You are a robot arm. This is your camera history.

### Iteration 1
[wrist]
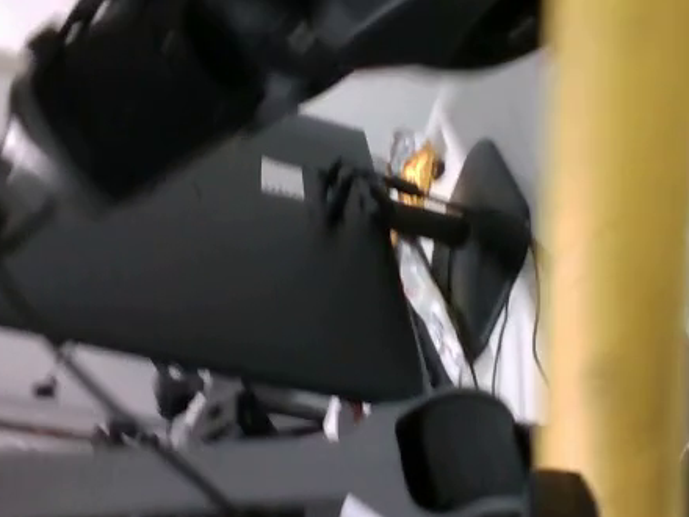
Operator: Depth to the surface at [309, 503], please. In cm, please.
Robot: 42.9cm
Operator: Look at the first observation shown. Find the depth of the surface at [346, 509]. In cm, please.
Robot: 42.8cm
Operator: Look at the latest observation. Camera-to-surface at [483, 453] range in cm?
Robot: 43.8cm

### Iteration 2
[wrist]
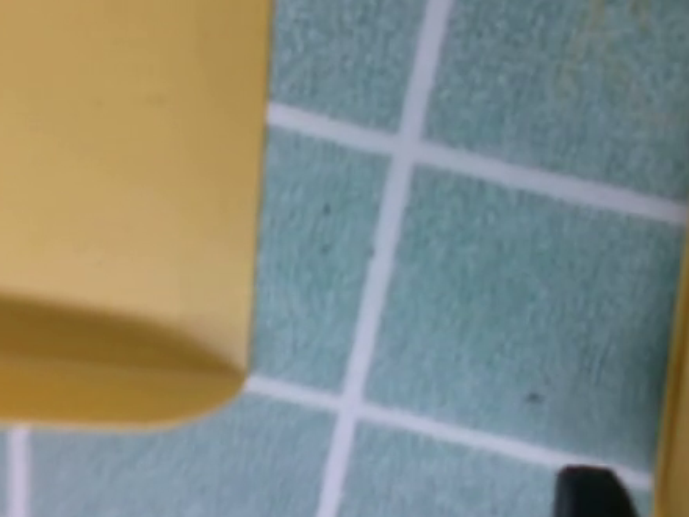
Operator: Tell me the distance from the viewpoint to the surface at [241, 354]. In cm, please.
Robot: 13.8cm

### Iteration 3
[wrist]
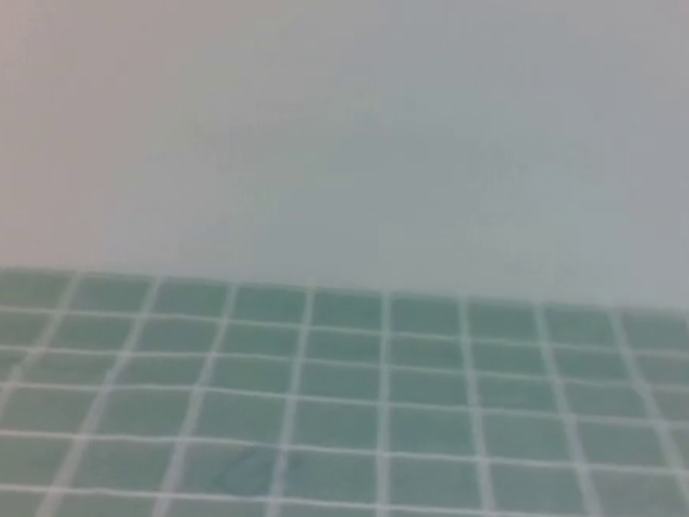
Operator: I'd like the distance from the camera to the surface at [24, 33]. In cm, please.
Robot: 55.4cm
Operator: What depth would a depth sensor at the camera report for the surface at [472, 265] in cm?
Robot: 60.0cm
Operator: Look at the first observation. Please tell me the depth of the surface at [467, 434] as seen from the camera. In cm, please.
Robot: 44.7cm
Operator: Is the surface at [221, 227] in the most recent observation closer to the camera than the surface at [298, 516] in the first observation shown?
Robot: no
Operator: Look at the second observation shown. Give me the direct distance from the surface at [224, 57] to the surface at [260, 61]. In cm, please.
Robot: 0.4cm
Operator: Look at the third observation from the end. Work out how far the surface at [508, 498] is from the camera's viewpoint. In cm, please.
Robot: 41.7cm
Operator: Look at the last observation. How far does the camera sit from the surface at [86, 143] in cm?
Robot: 58.3cm
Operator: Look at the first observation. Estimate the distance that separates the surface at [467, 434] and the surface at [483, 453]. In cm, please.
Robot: 1.3cm
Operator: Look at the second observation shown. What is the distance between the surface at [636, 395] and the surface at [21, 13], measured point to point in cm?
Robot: 9.4cm
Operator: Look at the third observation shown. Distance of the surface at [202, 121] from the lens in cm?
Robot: 56.9cm
